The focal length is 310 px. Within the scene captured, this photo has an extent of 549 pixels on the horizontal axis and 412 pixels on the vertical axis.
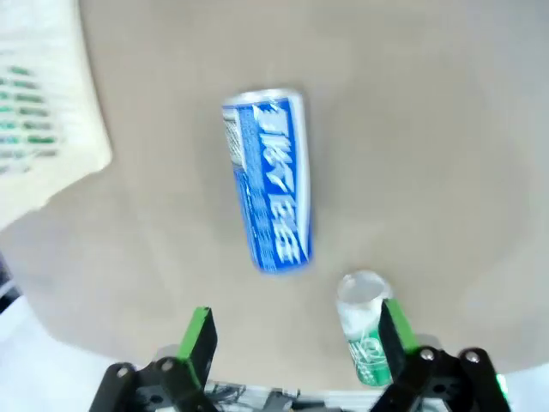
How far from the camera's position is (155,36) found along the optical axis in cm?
20.2

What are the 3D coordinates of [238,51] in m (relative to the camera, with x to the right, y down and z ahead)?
(-0.019, -0.114, 0.195)

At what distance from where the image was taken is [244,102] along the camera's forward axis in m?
0.173

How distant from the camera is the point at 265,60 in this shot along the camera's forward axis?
0.640ft

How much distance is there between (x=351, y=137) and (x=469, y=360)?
0.162m

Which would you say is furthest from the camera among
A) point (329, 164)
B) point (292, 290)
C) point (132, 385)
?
point (292, 290)

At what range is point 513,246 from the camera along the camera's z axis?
20.6 centimetres

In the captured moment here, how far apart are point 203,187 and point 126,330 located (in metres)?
0.304

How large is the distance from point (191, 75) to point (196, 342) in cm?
18.4

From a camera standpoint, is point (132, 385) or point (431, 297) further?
point (431, 297)

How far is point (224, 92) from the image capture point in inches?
8.45

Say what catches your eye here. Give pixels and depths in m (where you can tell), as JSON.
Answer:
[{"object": "green can", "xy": [364, 330]}, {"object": "blue can", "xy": [268, 180], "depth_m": 0.193}]

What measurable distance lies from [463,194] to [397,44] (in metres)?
0.119

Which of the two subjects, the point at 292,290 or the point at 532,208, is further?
the point at 292,290

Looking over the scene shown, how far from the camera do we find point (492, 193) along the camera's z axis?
194mm

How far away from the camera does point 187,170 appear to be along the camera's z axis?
0.850ft

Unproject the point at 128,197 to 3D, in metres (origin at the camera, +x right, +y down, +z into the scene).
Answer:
(-0.138, -0.018, 0.293)

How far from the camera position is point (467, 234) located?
8.51 inches
